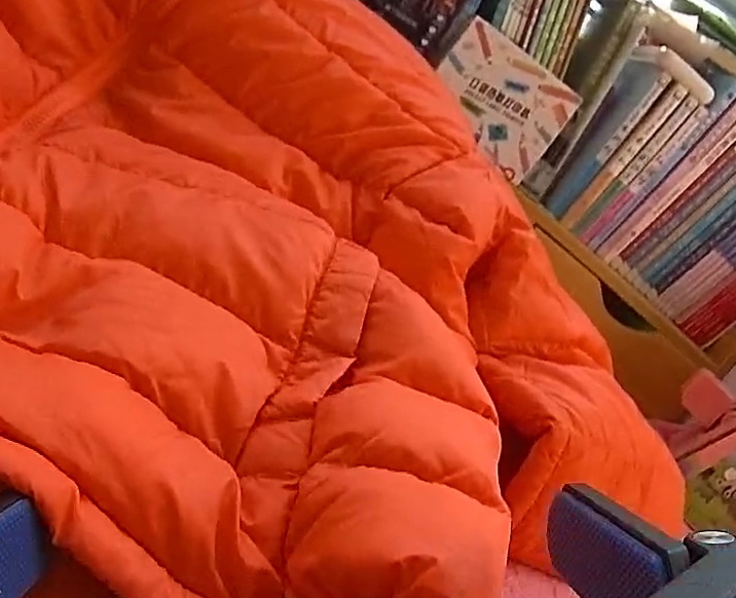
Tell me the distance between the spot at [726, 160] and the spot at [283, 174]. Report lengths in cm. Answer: About 48.5 cm.
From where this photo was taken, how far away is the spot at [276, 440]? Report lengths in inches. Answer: About 7.8 in.
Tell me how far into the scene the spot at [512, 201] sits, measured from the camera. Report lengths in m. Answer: About 0.390 m.
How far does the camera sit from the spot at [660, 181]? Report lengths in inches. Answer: About 25.3 in.
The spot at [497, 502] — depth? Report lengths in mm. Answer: About 183 mm.
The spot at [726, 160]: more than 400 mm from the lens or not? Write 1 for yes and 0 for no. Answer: 1
